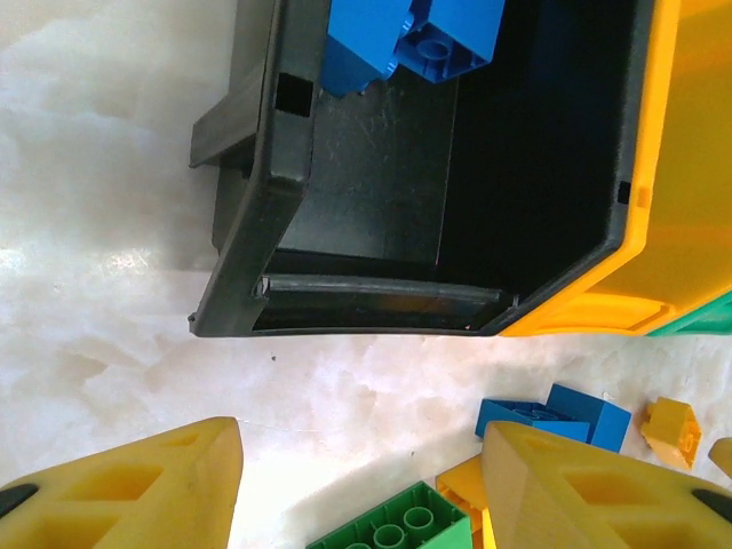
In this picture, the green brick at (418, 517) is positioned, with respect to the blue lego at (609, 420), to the left.
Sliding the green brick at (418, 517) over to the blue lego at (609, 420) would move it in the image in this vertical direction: up.
